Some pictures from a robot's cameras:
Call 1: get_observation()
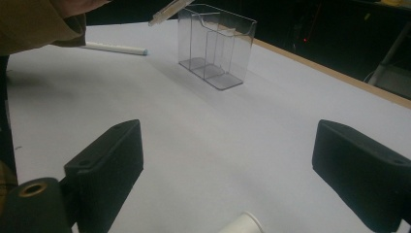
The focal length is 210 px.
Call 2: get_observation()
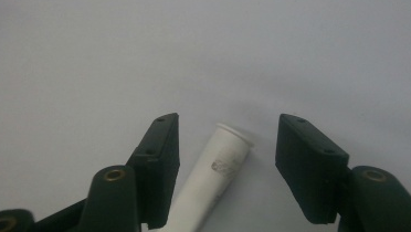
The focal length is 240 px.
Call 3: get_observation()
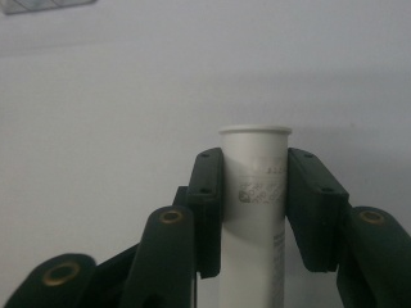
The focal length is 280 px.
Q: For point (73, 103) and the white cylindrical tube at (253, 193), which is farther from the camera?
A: point (73, 103)
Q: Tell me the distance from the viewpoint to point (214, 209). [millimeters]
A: 74
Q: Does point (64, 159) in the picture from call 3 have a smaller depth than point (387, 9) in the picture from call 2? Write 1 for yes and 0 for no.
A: 0
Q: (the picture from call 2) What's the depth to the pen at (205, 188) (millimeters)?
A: 132
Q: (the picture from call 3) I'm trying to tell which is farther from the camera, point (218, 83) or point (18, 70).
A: point (18, 70)
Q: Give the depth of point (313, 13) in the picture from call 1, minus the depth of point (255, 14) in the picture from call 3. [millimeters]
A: 1619
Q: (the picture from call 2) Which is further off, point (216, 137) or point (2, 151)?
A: point (2, 151)
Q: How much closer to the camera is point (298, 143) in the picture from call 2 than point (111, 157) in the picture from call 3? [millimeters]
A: 110
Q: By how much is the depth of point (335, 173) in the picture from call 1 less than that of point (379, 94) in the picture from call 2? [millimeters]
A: 76
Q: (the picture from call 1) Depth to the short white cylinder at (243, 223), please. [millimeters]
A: 145
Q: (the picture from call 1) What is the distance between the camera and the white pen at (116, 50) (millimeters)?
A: 417
